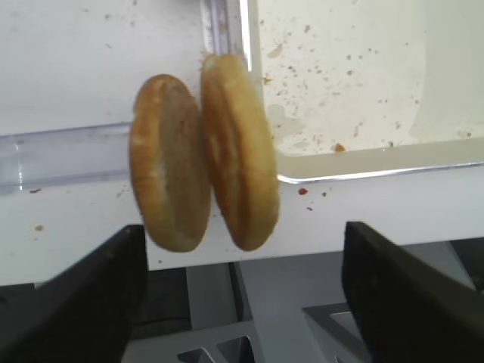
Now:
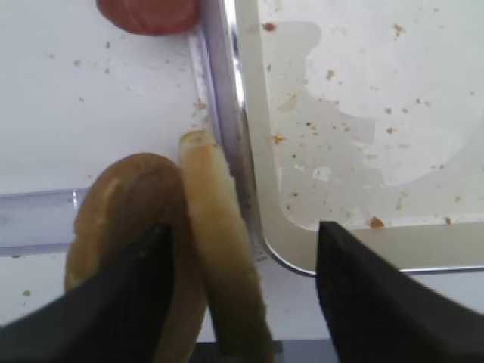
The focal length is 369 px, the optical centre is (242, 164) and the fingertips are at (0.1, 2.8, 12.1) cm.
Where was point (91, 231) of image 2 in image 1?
[150, 106]
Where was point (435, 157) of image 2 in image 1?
[381, 93]
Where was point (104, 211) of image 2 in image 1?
[158, 95]
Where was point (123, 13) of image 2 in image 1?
out of view
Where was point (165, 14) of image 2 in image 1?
out of view
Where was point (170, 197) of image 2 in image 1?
[187, 115]
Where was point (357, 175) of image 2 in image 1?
[325, 108]
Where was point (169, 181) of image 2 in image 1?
[186, 102]
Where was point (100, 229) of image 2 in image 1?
[157, 106]
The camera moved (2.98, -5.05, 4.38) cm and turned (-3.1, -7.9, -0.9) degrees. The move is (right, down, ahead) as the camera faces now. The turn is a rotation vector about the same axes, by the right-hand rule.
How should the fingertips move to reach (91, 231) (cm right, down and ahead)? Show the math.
Same point in image 1: (150, 106)
Lens distortion: small
Corrected for the turn = (150, 106) rotated by (3.1, 7.9, 0.9) degrees = (203, 86)
Shift in y = 86 − 231 = -145 px
Pixels from centre = 86 − 164 = -78 px
Depth = (focal length × move down − pixels from centre × move ahead) / shift = (369 × (-5.05) − (-78) × 4.38) / (-145) = (-1863.45 − (-341.64)) / (-145) = -1521.81 / (-145) = 10.5 cm
Right of the camera = (x − centre x) × depth / focal length = (91 − 242) × 10.5 / 369 = -4.3 cm
Down from the camera = (y − centre y) × depth / focal length = (231 − 164) × 10.5 / 369 = 1.9 cm
Offset = (right, down, depth) − fingertips = (-4.3, 1.9, 10.5) − (0.1, 2.8, 12.1) = (-4.4, -0.9, -1.6) cm
Between the fingers? maybe
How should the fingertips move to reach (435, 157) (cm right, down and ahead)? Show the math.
Same point in image 1: (381, 93)
Lens distortion: small
Corrected for the turn = (381, 93) rotated by (3.1, 7.9, 0.9) degrees = (446, 69)
Shift in y = 69 − 157 = -88 px
Pixels from centre = 69 − 164 = -95 px
Depth = (focal length × move down − pixels from centre × move ahead) / shift = (369 × (-5.05) − (-95) × 4.38) / (-88) = (-1863.45 − (-416.1)) / (-88) = -1447.35 / (-88) = 16.4 cm
Right of the camera = (x − centre x) × depth / focal length = (435 − 242) × 16.4 / 369 = 8.6 cm
Down from the camera = (y − centre y) × depth / focal length = (157 − 164) × 16.4 / 369 = -0.3 cm
Offset = (right, down, depth) − fingertips = (8.6, -0.3, 16.4) − (0.1, 2.8, 12.1) = (8.5, -3.1, 4.3) cm
Between the fingers? no
